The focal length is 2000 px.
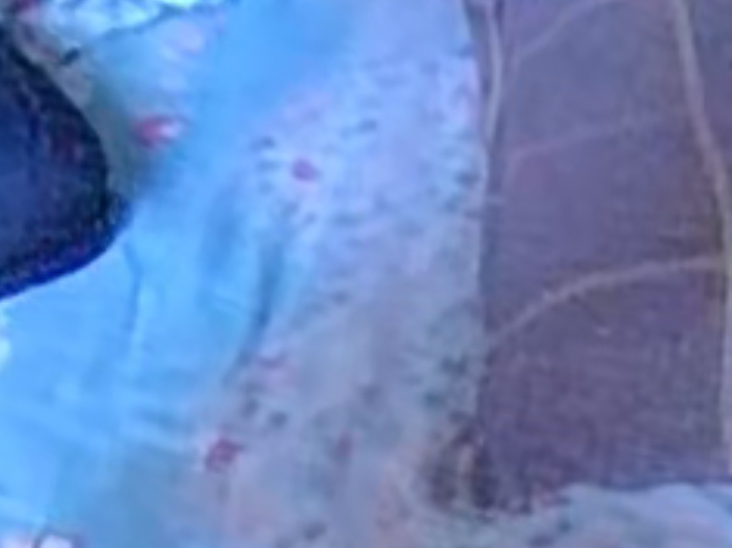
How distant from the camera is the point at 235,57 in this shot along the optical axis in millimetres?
1426

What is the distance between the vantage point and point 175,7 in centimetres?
143.8

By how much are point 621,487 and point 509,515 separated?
56 mm

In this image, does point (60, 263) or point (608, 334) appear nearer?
point (608, 334)

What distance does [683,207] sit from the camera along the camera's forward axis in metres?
1.087

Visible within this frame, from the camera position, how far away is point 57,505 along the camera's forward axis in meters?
1.005

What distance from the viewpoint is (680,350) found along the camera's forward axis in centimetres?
100.3

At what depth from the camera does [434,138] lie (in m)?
1.286

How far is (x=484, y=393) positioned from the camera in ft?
3.404

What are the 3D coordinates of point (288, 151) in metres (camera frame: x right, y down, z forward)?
(-0.050, -0.079, 1.283)

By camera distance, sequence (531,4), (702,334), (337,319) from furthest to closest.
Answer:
(531,4), (337,319), (702,334)

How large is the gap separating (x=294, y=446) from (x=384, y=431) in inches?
1.90

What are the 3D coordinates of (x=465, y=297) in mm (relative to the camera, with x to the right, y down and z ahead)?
(55, 13, 1105)

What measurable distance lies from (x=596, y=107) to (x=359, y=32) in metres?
0.268

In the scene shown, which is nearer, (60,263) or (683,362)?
(683,362)

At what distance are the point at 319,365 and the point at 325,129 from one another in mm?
248

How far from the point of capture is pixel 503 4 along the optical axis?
1.346 m

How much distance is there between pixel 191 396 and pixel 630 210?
26.6 cm

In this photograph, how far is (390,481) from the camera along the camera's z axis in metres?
1.010

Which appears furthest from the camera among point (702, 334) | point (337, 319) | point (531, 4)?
point (531, 4)

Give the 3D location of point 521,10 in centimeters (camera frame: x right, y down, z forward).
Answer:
(10.3, -17.5, 134.0)

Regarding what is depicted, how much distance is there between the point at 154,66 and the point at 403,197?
0.835 ft
